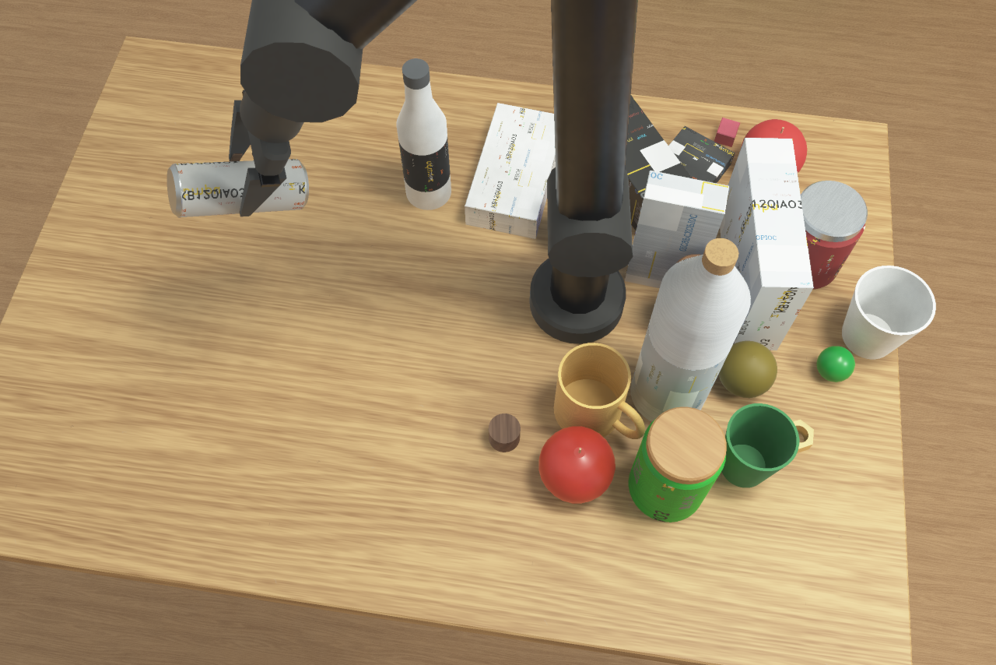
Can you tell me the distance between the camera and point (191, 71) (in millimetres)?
1370

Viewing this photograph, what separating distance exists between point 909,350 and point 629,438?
4.529ft

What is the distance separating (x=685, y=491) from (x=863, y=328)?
1.033ft

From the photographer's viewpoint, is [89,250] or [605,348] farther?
[89,250]

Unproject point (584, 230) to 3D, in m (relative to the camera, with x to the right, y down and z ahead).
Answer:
(0.087, -0.103, 0.970)

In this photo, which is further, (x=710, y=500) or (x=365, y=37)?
(x=710, y=500)

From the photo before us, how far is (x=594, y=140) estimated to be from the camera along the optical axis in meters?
0.862

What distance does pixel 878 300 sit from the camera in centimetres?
116.4

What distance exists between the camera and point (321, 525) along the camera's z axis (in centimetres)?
106.8

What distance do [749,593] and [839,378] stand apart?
0.275 meters

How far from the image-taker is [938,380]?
2.176 metres

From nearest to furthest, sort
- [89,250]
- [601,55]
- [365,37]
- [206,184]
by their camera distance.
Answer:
[365,37]
[601,55]
[206,184]
[89,250]

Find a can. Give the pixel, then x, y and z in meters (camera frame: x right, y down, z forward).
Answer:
(227, 188), at (-0.269, -0.143, 0.958)

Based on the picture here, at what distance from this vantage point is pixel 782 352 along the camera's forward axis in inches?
45.93

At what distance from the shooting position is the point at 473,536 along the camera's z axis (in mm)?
1062

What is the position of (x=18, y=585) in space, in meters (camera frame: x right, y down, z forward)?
(-0.978, 0.516, 1.964)

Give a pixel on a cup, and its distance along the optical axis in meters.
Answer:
(759, 444), 1.095 meters

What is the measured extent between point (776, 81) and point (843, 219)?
160.5cm

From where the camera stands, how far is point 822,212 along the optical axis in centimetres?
111.2
